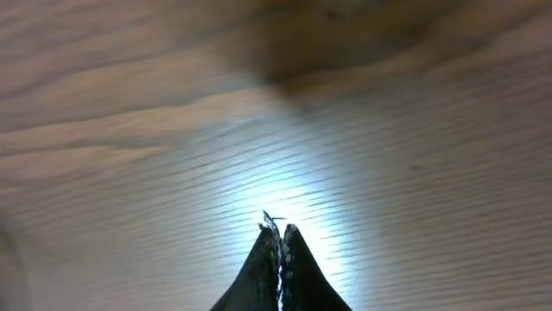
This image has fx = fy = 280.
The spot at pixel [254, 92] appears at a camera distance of 141 millimetres.
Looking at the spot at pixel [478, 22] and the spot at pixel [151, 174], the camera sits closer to the spot at pixel [478, 22].
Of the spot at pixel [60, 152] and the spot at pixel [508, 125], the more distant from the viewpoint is the spot at pixel [60, 152].
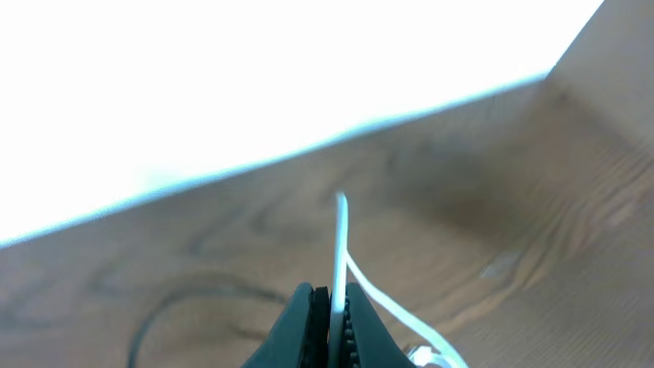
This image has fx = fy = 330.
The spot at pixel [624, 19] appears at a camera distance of 664 millimetres.
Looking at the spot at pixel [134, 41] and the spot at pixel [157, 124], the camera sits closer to the spot at pixel [134, 41].
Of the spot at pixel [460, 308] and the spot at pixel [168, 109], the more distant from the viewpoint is the spot at pixel [460, 308].
